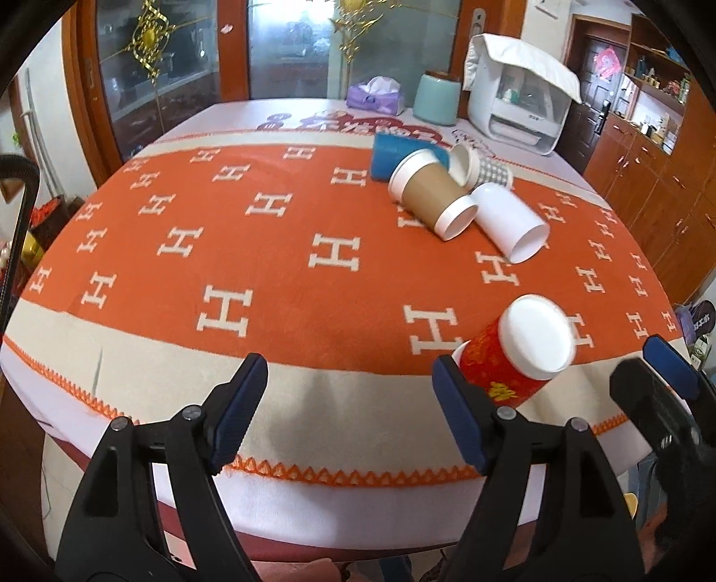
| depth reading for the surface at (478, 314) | 242 mm |
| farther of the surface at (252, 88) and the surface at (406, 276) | the surface at (252, 88) |
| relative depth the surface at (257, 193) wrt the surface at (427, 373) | 137 mm |
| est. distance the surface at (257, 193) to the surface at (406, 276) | 225 mm |
